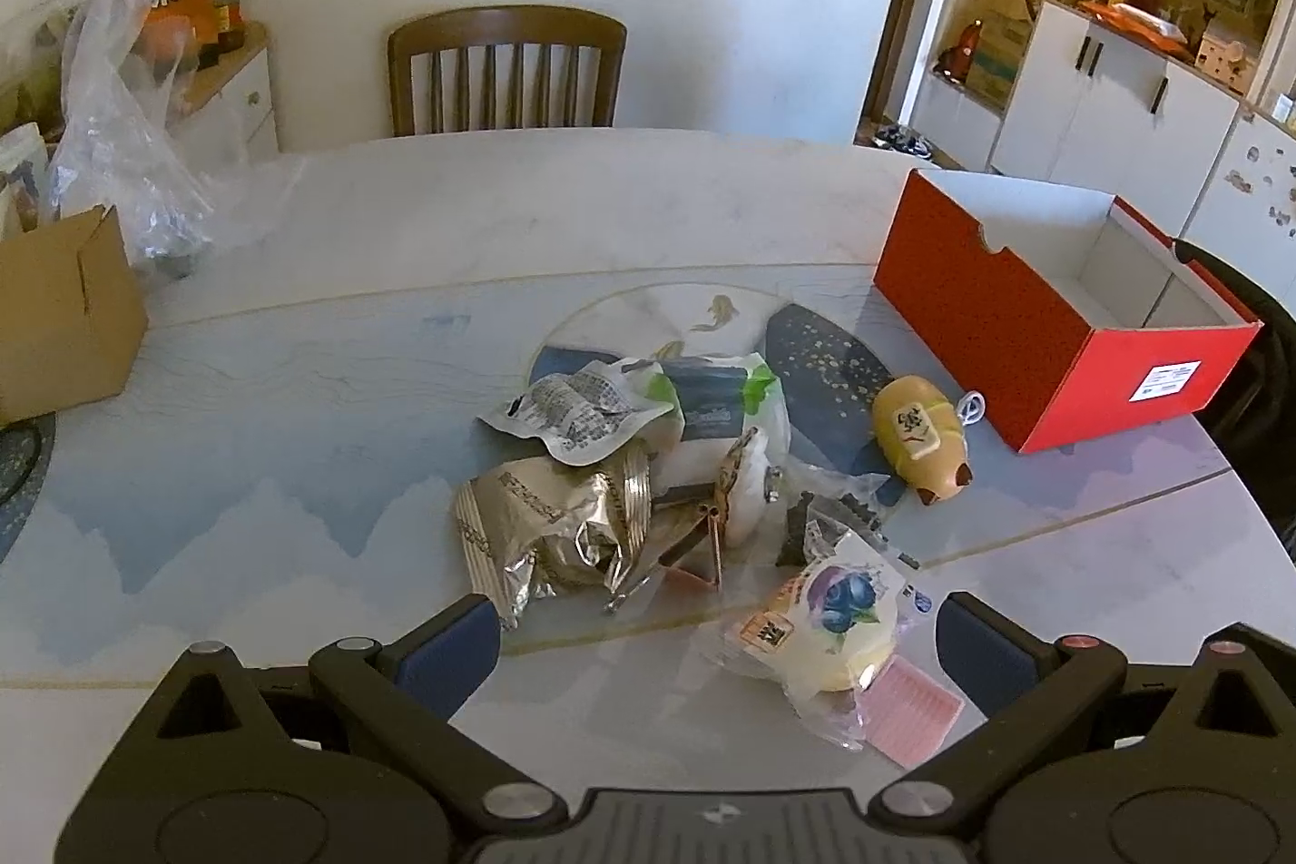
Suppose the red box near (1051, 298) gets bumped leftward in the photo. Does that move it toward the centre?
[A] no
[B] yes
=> [B] yes
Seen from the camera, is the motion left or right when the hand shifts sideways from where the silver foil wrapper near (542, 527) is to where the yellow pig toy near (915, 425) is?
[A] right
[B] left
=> [A] right
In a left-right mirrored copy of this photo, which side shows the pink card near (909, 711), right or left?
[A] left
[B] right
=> [A] left
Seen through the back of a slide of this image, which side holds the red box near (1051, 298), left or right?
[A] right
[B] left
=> [B] left
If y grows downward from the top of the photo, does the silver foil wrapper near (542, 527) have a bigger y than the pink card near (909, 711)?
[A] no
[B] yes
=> [A] no
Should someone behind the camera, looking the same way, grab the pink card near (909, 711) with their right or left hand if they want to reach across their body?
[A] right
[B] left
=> [B] left
